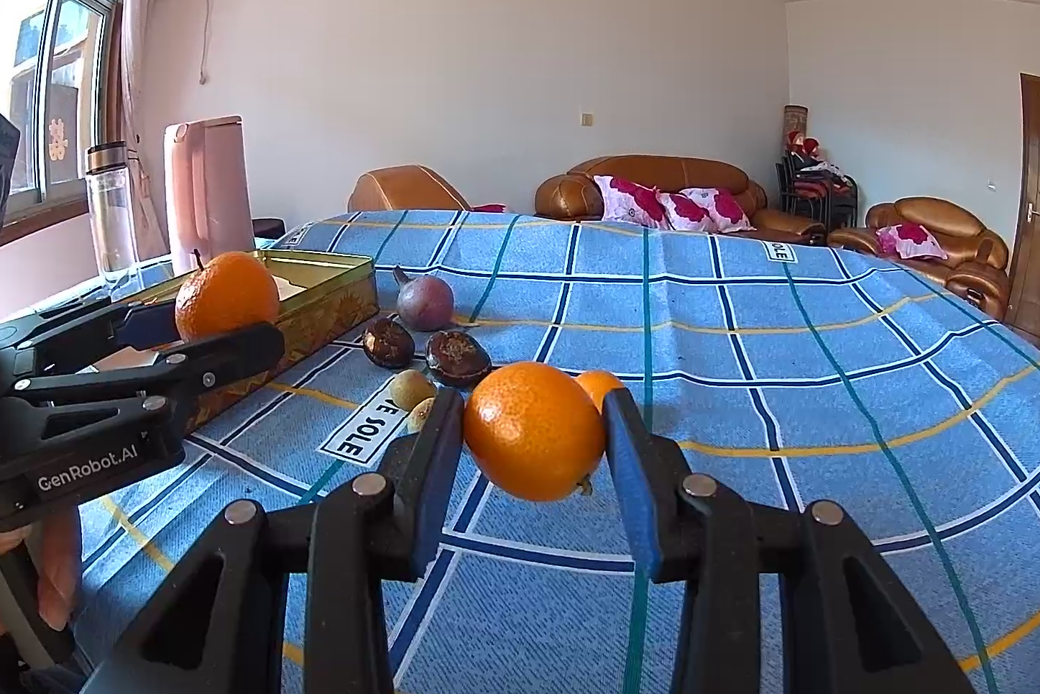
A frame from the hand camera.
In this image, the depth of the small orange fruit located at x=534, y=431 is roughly 10 centimeters.
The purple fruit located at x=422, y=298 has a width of 5 centimeters.
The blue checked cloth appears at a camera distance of 27 centimeters.
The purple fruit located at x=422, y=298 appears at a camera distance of 36 centimeters.
